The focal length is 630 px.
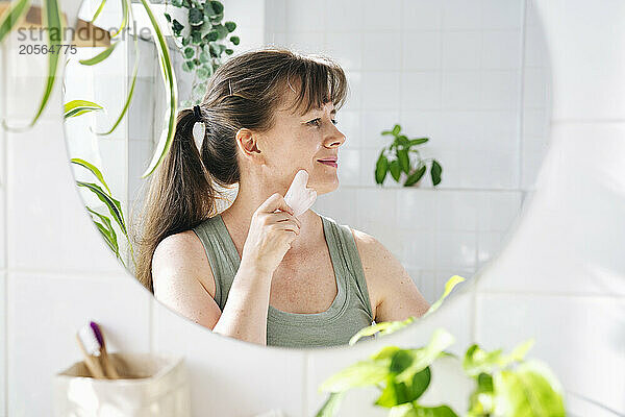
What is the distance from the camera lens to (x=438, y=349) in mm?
744

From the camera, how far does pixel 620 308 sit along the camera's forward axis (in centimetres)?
84

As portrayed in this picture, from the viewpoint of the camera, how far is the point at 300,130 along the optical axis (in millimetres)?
843

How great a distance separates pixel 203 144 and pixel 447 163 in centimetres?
33

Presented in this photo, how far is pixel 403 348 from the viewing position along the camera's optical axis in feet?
2.82

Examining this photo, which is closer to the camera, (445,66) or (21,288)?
(445,66)

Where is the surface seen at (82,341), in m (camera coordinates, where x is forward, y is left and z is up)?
(0.95, 0.35, -0.20)

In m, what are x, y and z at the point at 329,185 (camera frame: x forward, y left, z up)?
(0.84, -0.02, 0.03)

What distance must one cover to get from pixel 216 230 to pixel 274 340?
17 centimetres

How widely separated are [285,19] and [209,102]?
0.15 metres

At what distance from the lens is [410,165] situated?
831mm

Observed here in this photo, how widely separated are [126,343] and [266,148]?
0.37 m

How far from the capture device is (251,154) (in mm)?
856

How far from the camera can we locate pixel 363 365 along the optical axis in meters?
0.79

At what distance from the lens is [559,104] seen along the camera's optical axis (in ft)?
2.73

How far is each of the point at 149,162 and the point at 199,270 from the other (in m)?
0.17

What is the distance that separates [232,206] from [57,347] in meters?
0.37

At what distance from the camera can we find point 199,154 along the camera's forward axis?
0.87 meters

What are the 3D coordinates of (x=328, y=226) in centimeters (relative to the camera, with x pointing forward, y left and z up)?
(85, -2, -2)
